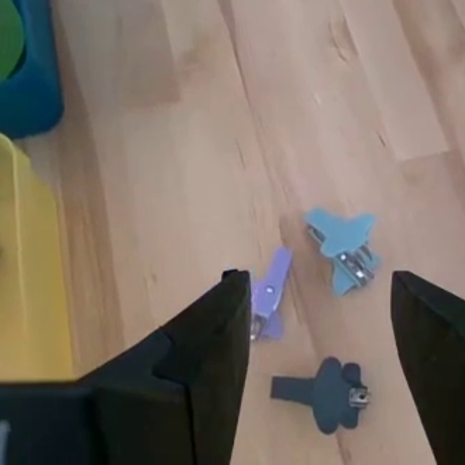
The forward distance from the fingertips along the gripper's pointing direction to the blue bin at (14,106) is 0.188 meters.
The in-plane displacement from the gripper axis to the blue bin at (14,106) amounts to 0.176 meters left and 0.024 meters up.
